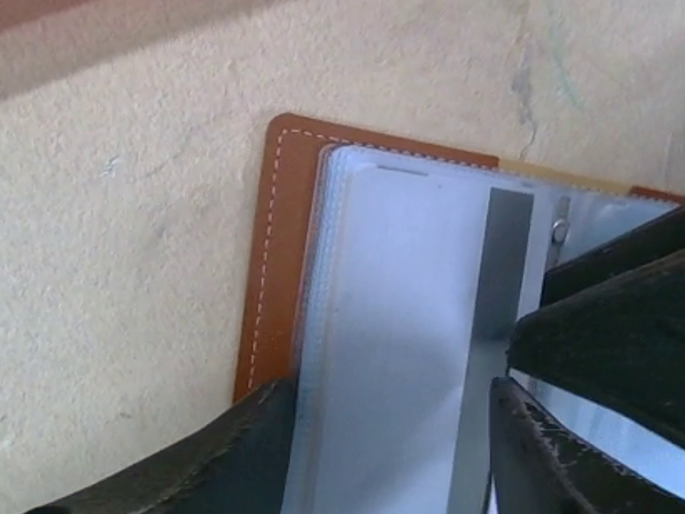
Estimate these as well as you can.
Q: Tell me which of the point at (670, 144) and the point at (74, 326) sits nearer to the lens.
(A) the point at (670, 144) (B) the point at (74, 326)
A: (B) the point at (74, 326)
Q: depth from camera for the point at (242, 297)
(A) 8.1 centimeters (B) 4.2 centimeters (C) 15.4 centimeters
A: (C) 15.4 centimeters
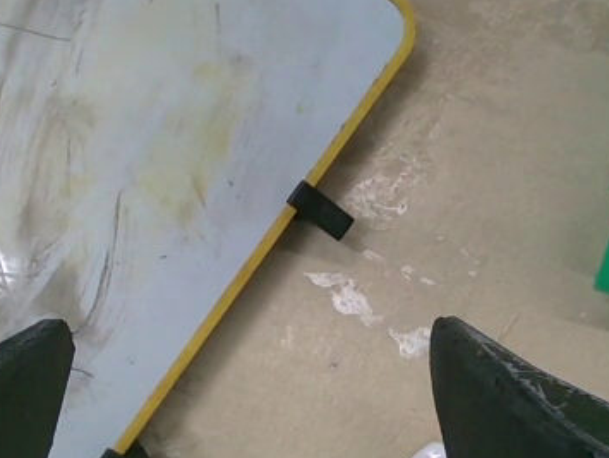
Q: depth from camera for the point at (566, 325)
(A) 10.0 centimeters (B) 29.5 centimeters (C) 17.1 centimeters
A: (B) 29.5 centimeters
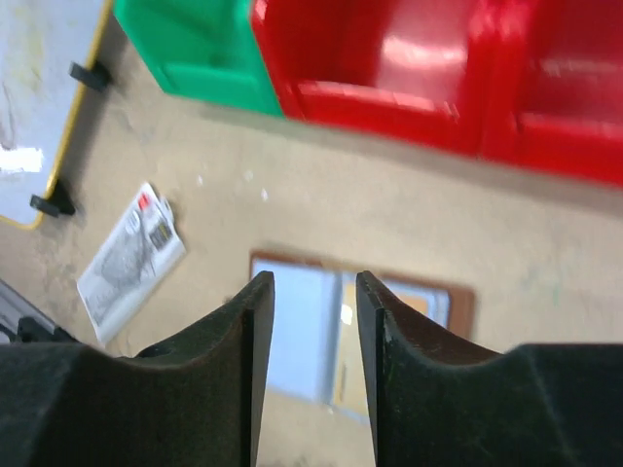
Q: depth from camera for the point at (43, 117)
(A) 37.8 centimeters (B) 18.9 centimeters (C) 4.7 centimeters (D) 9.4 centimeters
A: (A) 37.8 centimeters
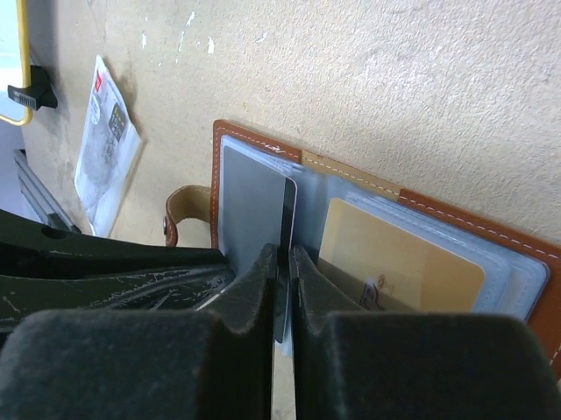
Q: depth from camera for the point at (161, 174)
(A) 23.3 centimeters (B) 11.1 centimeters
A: (A) 23.3 centimeters
